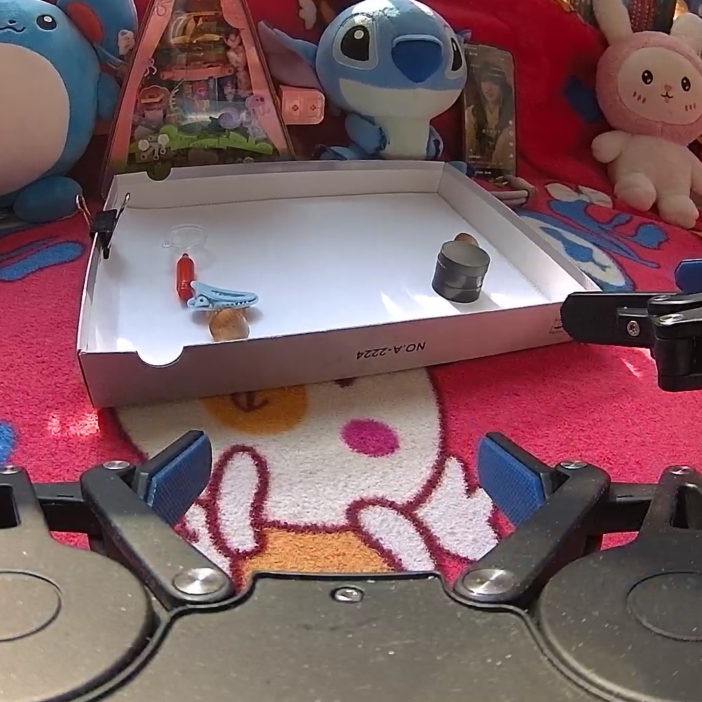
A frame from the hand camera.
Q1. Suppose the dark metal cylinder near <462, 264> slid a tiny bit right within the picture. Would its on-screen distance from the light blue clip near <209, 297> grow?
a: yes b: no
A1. a

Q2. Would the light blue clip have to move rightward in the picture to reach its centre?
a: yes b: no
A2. a

